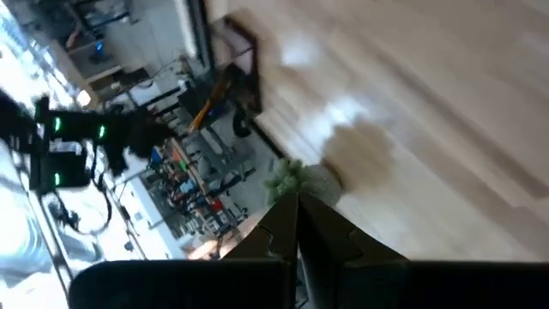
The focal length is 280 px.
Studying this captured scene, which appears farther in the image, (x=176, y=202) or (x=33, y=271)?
(x=176, y=202)

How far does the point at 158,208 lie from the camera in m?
3.967

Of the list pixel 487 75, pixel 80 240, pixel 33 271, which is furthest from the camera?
pixel 80 240

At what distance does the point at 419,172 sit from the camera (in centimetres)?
35.1

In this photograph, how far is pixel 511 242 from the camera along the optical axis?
29.4 centimetres

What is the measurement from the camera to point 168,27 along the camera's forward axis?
3.671m

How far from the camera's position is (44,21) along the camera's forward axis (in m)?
3.921

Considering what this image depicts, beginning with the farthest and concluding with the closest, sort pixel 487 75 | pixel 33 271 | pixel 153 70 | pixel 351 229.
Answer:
1. pixel 153 70
2. pixel 33 271
3. pixel 487 75
4. pixel 351 229

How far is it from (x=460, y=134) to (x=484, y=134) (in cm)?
2.2

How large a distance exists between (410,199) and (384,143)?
3.57 inches

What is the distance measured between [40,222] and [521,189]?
412.2 cm

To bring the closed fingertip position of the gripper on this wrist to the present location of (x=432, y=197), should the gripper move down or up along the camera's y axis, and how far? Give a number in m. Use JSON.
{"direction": "down", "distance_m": 0.034}

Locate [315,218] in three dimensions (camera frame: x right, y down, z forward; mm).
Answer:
(11, 18, 80)

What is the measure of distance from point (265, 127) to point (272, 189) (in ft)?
0.761

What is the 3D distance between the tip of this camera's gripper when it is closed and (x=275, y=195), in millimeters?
396

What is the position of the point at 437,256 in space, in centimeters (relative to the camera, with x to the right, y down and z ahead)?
(23.8, 14.7, 40.9)

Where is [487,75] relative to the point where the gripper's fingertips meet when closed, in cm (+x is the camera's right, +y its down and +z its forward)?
(16.7, -8.7, 12.1)

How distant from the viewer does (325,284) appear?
7.0cm

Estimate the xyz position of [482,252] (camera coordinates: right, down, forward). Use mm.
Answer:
(250, 116, 334)

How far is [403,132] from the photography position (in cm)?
33.8

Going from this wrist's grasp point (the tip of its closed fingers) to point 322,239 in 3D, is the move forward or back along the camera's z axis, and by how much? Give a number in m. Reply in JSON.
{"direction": "back", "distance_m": 0.039}

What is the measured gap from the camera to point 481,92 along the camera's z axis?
24.1cm

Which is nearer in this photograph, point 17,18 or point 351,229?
point 351,229

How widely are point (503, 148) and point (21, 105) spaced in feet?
1.850

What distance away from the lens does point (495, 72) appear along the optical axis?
22.5 centimetres

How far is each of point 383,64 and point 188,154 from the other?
3.747 m

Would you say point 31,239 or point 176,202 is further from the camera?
point 176,202
